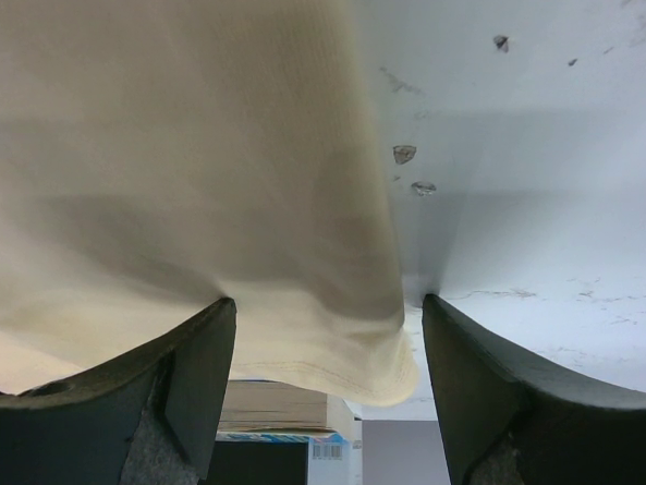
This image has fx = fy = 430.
Say which is more distant from the camera: point 214,474 or point 458,141.
[A] point 458,141
[B] point 214,474
[B] point 214,474
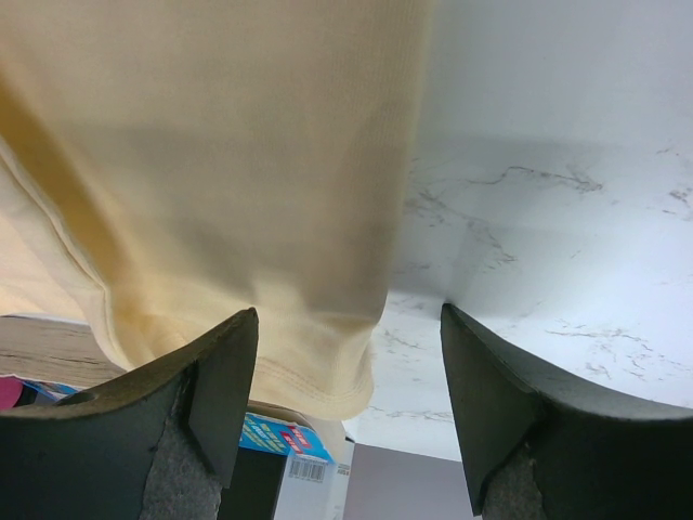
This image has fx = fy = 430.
Say which is more distant from the camera: point 53,363 or point 349,153.
[A] point 53,363
[B] point 349,153
[A] point 53,363
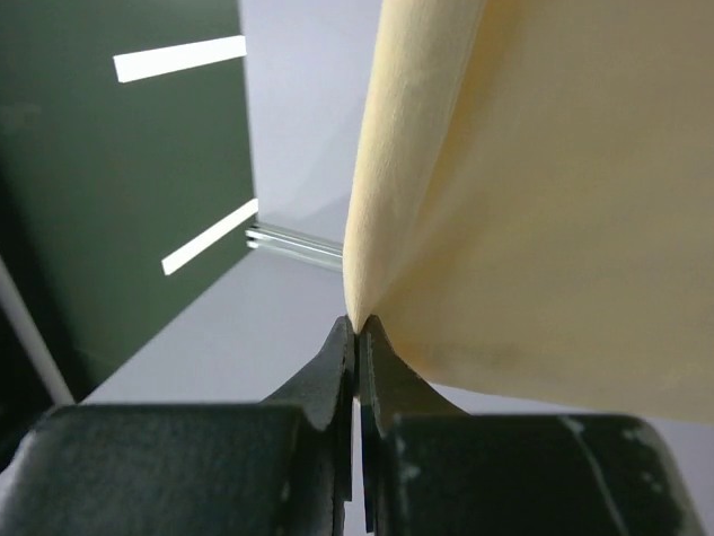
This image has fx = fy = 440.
Say which is more distant from the camera: point 558,491 or point 87,377.
[A] point 558,491
[B] point 87,377
[B] point 87,377
